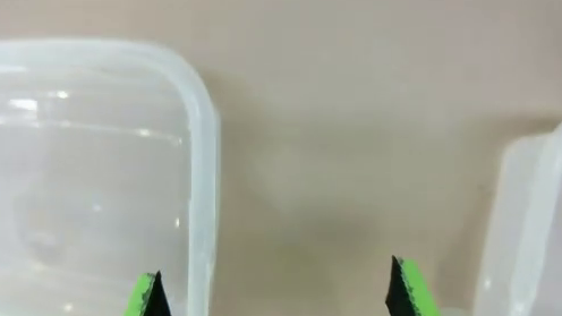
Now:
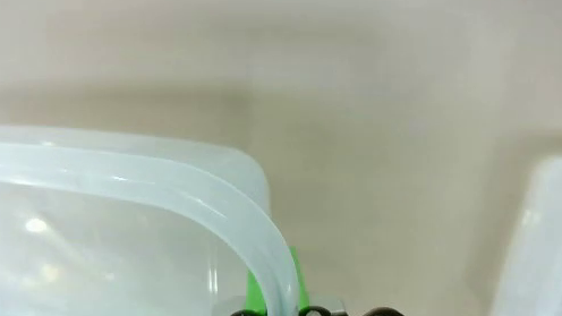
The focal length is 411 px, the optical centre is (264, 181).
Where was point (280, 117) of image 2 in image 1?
[220, 97]
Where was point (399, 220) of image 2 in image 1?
[346, 209]
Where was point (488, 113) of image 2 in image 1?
[436, 91]
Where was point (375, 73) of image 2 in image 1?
[313, 51]
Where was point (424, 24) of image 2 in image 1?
[360, 2]
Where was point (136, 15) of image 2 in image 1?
[98, 5]
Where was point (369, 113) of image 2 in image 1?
[308, 92]
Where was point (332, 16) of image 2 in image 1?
out of view
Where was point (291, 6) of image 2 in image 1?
out of view
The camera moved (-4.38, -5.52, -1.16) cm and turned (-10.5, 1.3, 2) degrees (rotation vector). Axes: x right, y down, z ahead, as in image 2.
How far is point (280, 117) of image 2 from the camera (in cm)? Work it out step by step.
Same point in image 1: (220, 97)
Lens distortion: small
With the camera's turn undone = (220, 97) rotated by (10.5, -1.3, -2) degrees = (203, 16)
Disparity in y = 16 - 117 = -101 px
Pixels from centre = 16 - 181 = -165 px
Depth = (focal length * move down - pixels from centre * move ahead) / disparity = (411 * (-5.52) - (-165) * (-1.16)) / (-101) = (-2268.72 - 191.4) / (-101) = -2460.12 / (-101) = 24.4 cm
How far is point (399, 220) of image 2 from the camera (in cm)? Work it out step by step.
Same point in image 1: (346, 209)
Lens distortion: small
With the camera's turn undone = (346, 209) rotated by (10.5, -1.3, -2) degrees = (336, 131)
Disparity in y = 131 - 220 = -89 px
Pixels from centre = 131 - 181 = -50 px
Depth = (focal length * move down - pixels from centre * move ahead) / disparity = (411 * (-5.52) - (-50) * (-1.16)) / (-89) = (-2268.72 - 58) / (-89) = -2326.72 / (-89) = 26.1 cm
